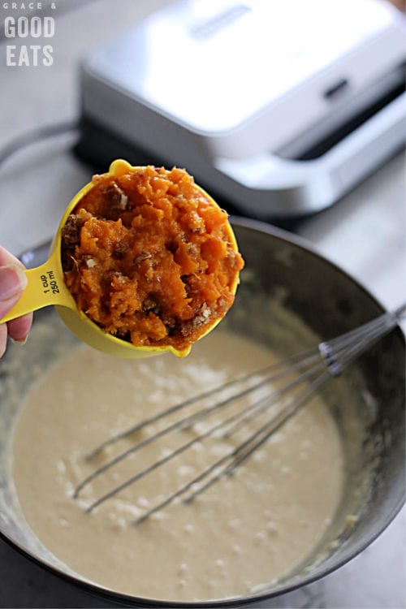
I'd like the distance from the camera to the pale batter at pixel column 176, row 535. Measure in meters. Approx. 0.598 m
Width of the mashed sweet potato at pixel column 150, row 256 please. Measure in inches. Approx. 3.4 in
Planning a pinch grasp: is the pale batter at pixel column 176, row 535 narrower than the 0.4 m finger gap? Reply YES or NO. YES
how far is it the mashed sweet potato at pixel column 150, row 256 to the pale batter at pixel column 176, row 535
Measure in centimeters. Approx. 16.6 cm
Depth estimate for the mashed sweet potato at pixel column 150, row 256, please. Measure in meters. Approx. 0.513 m
